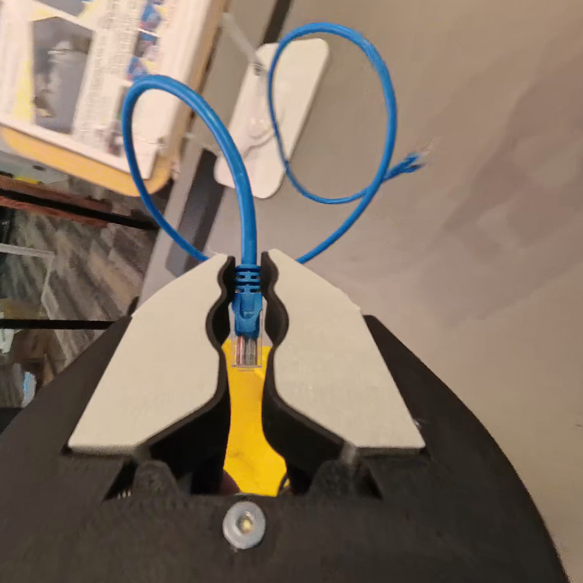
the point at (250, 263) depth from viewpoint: 13.2 cm.
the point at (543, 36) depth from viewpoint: 32.4 cm.
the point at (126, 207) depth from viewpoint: 248.2 cm.
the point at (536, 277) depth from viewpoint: 31.3 cm.
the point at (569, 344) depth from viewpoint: 29.7 cm.
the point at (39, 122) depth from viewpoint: 39.2 cm.
